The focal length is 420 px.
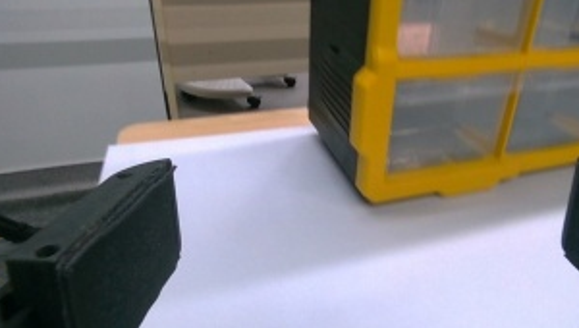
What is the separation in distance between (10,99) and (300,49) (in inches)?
35.94

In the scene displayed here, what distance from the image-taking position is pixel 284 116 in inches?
21.22

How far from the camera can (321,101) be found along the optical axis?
393 millimetres

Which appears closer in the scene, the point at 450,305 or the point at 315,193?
the point at 450,305

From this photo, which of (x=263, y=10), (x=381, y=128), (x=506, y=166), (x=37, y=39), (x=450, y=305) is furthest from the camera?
(x=263, y=10)

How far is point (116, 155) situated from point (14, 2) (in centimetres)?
104.2

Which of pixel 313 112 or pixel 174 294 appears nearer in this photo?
pixel 174 294

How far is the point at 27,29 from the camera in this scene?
120.8 centimetres

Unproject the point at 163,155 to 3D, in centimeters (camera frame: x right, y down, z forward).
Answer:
(-12.1, -0.9, 41.5)

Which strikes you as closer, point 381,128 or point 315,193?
point 381,128

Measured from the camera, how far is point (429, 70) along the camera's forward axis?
28.9 cm

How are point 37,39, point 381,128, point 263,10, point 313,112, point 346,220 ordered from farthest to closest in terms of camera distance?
point 263,10, point 37,39, point 313,112, point 346,220, point 381,128

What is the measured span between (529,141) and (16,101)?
4.549 feet

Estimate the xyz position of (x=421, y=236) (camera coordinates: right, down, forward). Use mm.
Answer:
(99, 54, 307)

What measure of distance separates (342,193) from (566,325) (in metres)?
0.182

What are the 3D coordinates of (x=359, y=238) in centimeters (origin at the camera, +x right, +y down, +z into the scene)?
(5.2, 5.5, 30.7)

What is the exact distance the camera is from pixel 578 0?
306 millimetres

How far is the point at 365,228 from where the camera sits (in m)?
0.315

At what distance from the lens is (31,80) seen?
4.169 ft

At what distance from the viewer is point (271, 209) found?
337mm

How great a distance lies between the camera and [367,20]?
0.274m

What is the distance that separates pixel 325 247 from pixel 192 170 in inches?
6.09

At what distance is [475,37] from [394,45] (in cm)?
7.1
